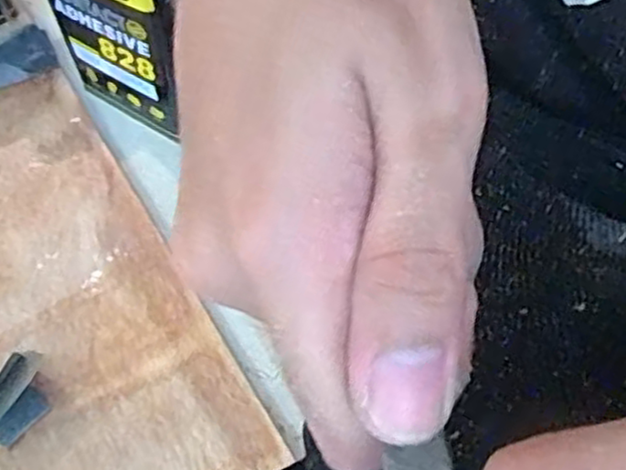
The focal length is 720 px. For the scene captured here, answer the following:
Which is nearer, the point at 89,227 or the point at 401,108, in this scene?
the point at 401,108

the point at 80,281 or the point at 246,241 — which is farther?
the point at 80,281

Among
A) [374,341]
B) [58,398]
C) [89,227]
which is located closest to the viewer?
[374,341]

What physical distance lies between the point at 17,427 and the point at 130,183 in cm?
26.5

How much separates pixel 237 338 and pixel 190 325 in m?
0.045

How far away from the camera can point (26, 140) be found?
771 millimetres

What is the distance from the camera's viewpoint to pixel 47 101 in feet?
2.628

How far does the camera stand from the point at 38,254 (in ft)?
2.294

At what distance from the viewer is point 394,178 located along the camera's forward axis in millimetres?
117

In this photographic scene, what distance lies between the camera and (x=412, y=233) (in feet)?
0.374

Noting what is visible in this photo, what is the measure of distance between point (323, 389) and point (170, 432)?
0.519 meters

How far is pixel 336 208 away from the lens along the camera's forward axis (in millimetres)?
119

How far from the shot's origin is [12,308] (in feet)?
2.187

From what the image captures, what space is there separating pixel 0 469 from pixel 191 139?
0.554 m

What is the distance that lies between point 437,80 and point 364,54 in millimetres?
13

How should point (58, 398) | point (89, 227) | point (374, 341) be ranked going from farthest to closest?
point (89, 227)
point (58, 398)
point (374, 341)

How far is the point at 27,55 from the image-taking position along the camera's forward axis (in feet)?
2.591

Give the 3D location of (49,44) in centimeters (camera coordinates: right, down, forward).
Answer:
(-29.8, -21.6, 81.6)

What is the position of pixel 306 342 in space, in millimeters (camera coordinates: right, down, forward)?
(-1, 18, 121)

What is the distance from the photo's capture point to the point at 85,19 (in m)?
0.700

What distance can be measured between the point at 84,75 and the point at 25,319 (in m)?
0.296

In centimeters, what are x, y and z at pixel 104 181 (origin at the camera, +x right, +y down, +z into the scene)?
(-21.6, -5.5, 74.4)
